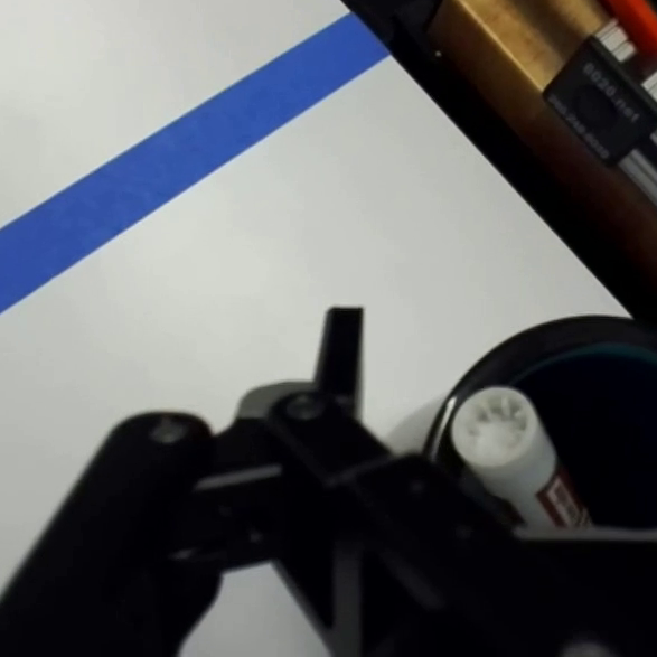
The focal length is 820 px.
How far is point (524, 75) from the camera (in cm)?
30.9
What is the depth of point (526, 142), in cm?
32.7
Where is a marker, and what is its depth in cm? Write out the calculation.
Location: (497, 431)
Edge pixels: (482, 484), (553, 448)
Apparent span = sqrt((553 - 482)^2 + (484 - 448)^2) = 80 px
Physical span ≈ 1.7 cm
Depth = focal length * physical span / apparent span = 820 * 1.7 / 80 = 17.4 cm
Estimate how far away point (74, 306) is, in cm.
26.3
